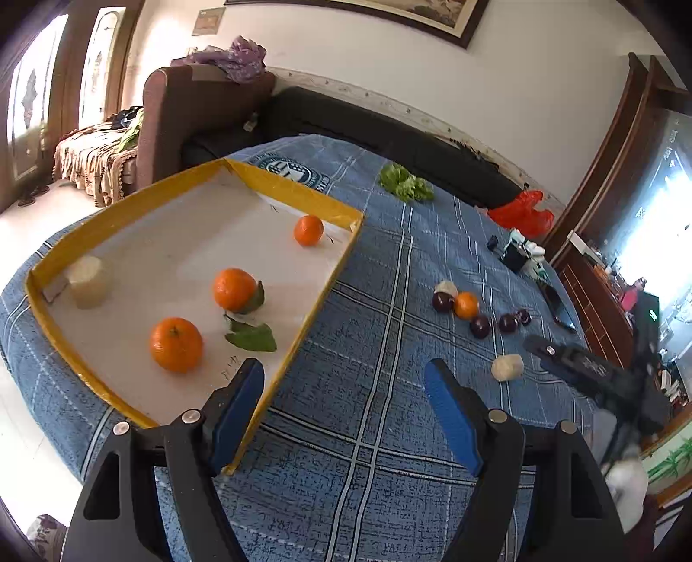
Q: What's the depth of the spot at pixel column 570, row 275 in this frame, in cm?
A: 105.4 cm
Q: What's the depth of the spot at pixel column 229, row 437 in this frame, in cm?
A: 7.3 cm
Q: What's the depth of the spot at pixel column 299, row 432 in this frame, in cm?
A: 15.8 cm
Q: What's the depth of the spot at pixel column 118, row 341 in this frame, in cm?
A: 14.1 cm
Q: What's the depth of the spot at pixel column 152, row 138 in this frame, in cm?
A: 86.8 cm
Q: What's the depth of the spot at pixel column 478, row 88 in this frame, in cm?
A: 117.2 cm
